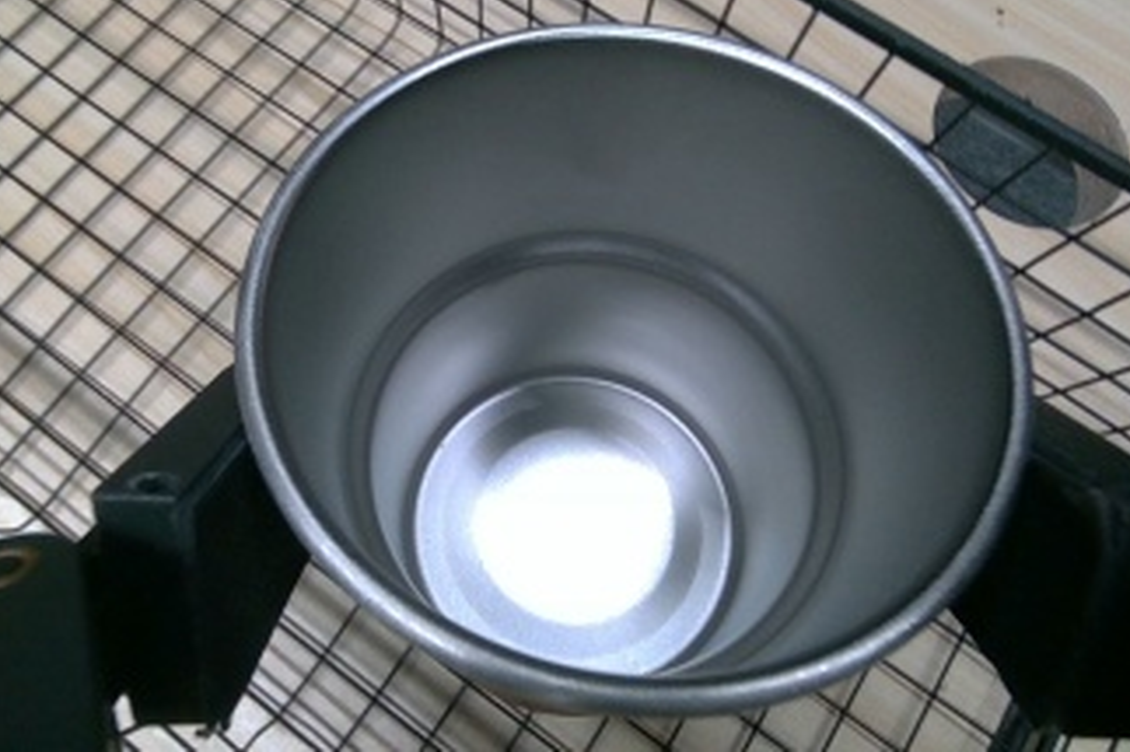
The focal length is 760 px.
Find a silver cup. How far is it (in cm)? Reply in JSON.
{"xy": [634, 355], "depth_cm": 12.3}
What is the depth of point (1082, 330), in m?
0.176
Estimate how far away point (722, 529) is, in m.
0.123
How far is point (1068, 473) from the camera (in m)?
0.065
